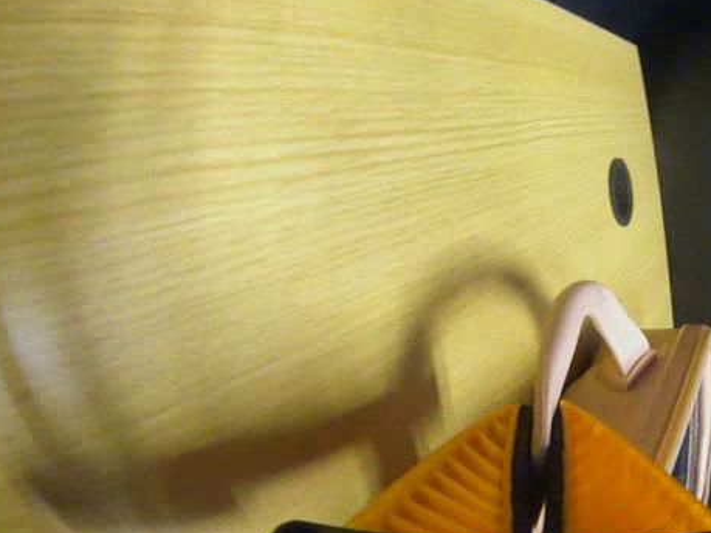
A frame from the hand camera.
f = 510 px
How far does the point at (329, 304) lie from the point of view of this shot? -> about 5.8 inches
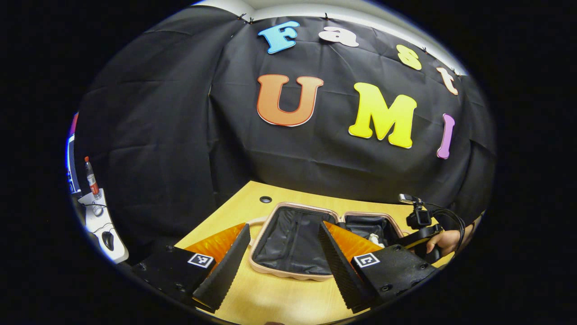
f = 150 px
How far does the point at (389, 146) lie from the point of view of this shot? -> about 21.2 inches
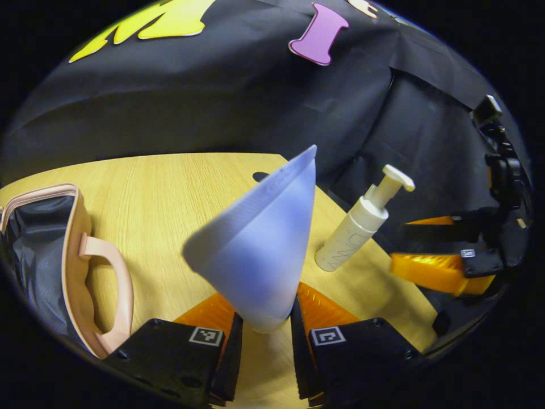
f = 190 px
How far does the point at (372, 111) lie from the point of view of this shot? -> about 22.9 inches
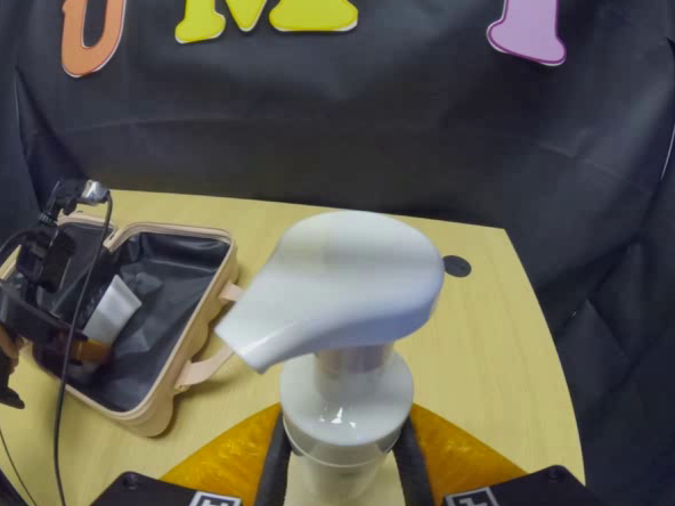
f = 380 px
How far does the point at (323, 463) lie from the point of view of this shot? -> about 4.4 inches
